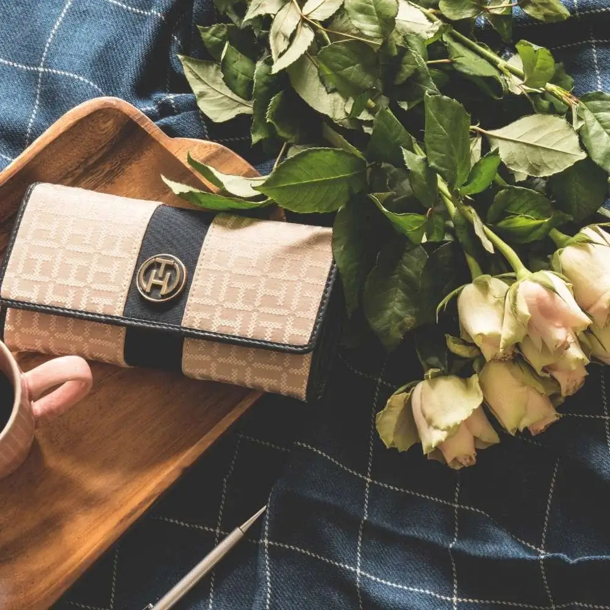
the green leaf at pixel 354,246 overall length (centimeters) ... 6.9
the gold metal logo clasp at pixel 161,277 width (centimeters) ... 3.2
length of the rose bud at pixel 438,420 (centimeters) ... 6.7
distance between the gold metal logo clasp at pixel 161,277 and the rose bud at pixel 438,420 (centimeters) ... 18.8
